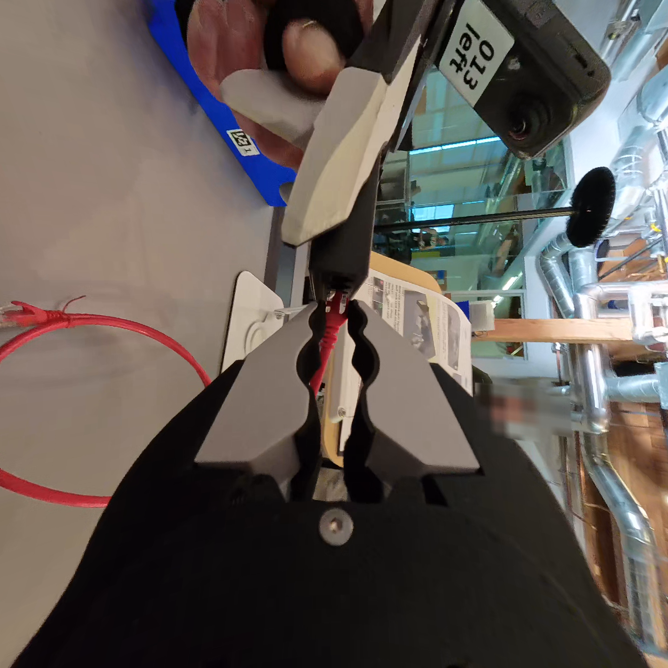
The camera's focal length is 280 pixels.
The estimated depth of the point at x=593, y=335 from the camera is 2.3 metres.
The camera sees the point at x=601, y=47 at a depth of 2.8 metres.
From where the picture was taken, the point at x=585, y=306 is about 2.6 metres away.
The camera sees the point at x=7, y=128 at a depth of 0.2 metres.
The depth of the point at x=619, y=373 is 2.9 metres.
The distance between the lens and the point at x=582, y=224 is 1.6 metres.
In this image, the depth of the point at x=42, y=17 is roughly 0.2 metres.
